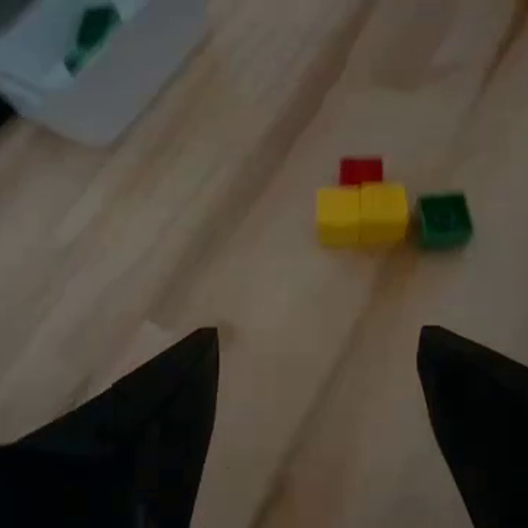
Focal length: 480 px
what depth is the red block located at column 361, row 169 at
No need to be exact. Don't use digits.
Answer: Three hundred fifty millimetres
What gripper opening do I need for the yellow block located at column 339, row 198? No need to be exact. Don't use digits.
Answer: Twenty-nine millimetres
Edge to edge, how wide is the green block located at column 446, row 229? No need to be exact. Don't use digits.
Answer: Thirty-three millimetres
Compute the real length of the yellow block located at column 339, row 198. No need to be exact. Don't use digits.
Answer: Forty-one millimetres
